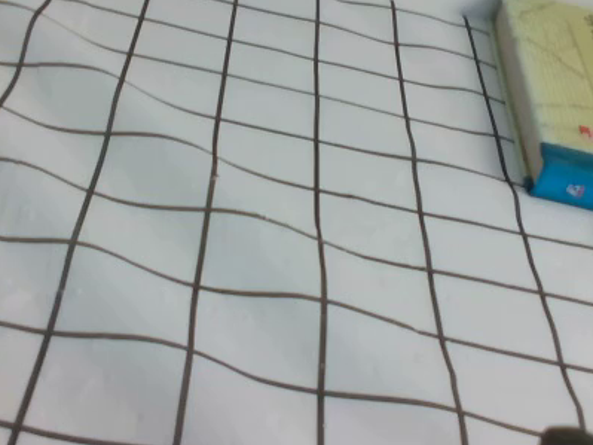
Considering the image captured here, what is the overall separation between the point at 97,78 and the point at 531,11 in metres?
0.285

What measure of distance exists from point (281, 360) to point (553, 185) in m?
0.199

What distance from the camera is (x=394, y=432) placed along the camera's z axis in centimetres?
32.0

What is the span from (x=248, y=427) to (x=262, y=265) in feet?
0.256

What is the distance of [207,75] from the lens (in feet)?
1.445

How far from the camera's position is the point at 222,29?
47.5 cm

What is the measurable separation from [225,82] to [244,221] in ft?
0.326

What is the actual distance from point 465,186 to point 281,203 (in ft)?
0.347

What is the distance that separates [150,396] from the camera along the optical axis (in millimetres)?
294

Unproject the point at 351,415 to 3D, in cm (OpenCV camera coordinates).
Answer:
(1.9, 6.9, 31.8)

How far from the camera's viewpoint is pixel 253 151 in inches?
16.13

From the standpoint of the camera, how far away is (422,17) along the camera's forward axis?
56.1 centimetres

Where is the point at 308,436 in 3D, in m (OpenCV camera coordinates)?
(0.004, 0.073, 0.305)

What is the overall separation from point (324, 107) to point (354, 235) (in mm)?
91

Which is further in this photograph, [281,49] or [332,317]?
[281,49]

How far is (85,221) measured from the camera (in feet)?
1.114

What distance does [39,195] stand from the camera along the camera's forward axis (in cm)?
34.1

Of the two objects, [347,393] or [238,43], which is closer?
[347,393]

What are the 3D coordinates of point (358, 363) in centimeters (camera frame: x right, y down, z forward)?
(2.3, 5.3, 33.7)

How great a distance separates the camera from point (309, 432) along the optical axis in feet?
1.007

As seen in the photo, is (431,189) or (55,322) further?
(431,189)
